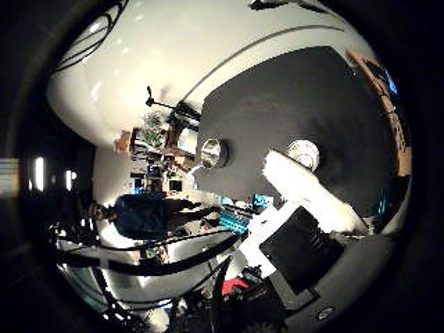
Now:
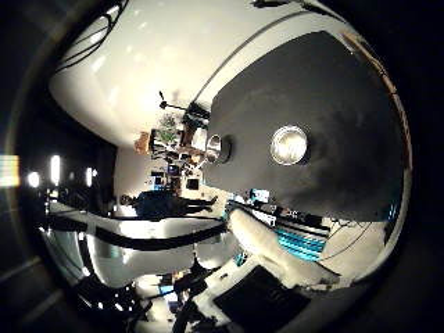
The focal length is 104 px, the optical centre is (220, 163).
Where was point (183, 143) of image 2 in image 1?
[169, 144]
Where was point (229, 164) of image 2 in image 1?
[227, 169]
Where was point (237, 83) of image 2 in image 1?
[234, 86]
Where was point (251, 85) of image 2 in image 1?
[250, 89]
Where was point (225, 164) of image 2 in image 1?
[222, 169]
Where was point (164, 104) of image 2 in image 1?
[150, 102]
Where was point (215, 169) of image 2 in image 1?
[211, 174]
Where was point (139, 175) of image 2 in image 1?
[118, 177]
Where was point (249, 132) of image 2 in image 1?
[248, 137]
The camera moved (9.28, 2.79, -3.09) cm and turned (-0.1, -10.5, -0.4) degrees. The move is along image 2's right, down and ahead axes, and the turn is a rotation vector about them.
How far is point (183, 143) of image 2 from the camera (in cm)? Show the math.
In image 1: (169, 144)
Lens distortion: small
Without the rotation = (169, 144) rotated by (0.1, 10.5, 0.4) degrees = (191, 145)
Shift in x = 191 − 183 = 8 px, too small to triangulate
Depth ≈ 161.1 cm
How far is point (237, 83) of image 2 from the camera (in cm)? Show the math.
In image 1: (234, 86)
Lens distortion: too large to triangulate
Depth ≈ 66.9 cm
